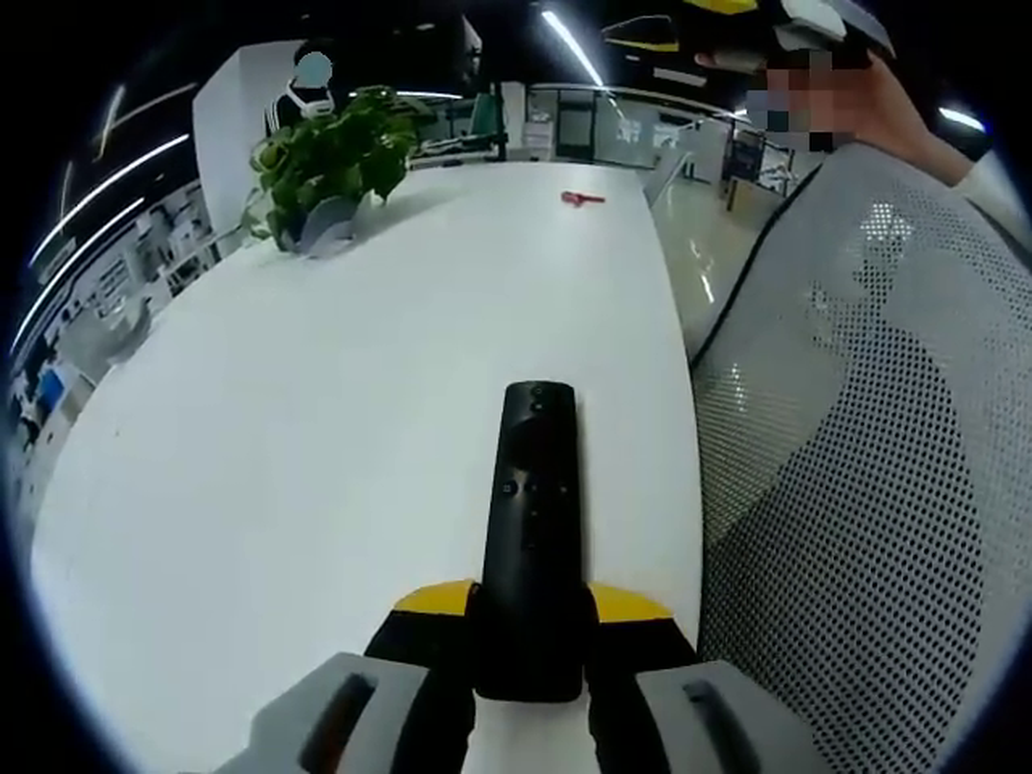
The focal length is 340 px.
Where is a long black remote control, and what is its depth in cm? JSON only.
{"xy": [528, 600], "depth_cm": 10.0}
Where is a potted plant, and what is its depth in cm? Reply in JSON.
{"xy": [316, 168], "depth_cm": 36.4}
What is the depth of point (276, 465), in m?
0.161
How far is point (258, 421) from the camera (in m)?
0.184
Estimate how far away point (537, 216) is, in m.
0.463
